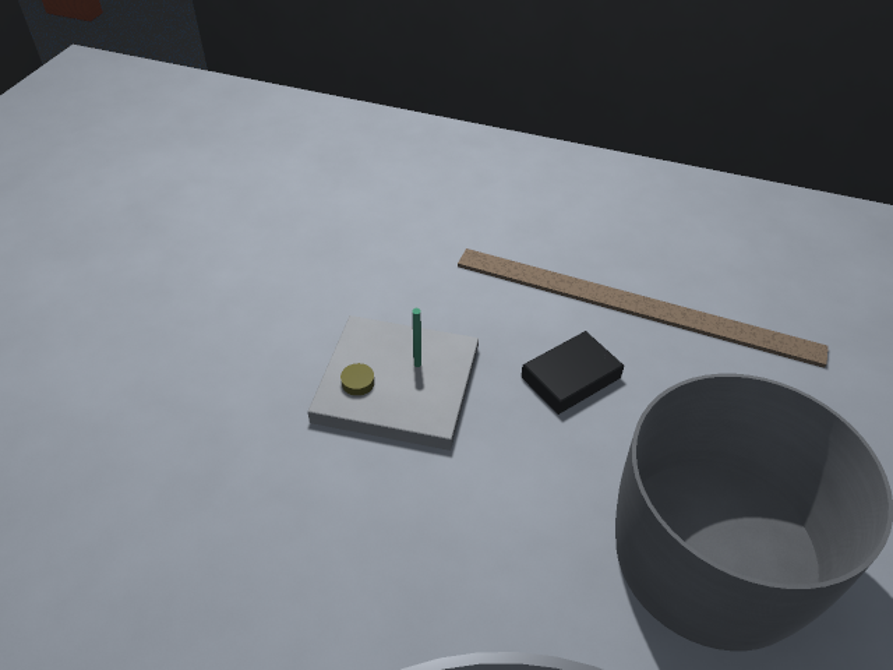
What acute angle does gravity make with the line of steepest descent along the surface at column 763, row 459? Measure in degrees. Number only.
6
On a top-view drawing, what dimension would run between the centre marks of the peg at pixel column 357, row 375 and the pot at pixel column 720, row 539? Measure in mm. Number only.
214
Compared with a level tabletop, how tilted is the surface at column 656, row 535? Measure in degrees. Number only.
90
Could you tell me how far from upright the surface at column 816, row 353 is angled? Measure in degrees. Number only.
89
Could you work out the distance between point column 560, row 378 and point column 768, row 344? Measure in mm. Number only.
143
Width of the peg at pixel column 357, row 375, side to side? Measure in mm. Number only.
19
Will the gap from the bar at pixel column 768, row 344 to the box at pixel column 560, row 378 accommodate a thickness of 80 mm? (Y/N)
N
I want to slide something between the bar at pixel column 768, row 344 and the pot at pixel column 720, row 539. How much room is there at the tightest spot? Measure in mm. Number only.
103
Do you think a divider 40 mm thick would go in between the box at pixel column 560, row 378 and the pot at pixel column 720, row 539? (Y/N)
Y
